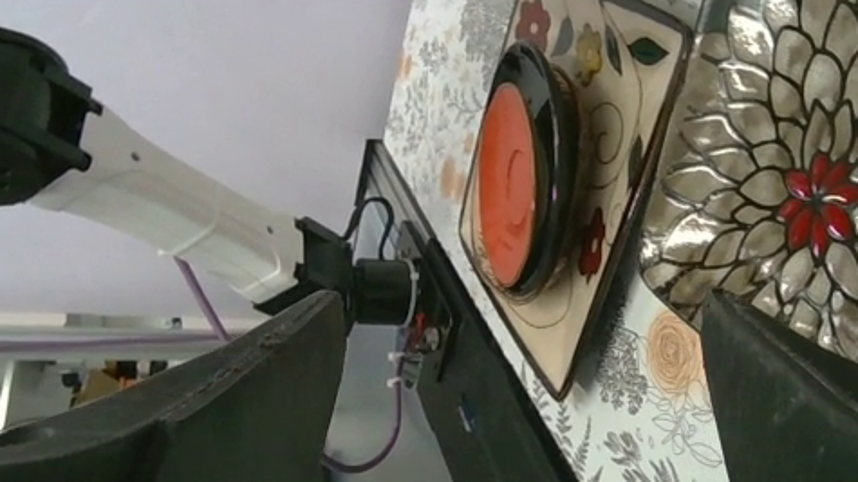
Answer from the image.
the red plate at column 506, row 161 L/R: left
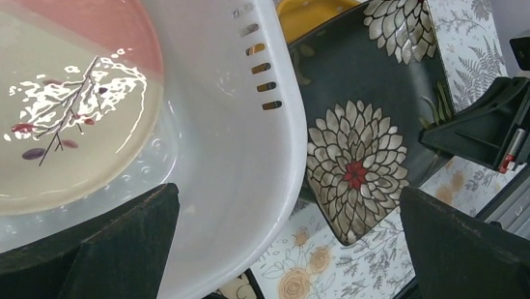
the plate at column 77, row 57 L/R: left
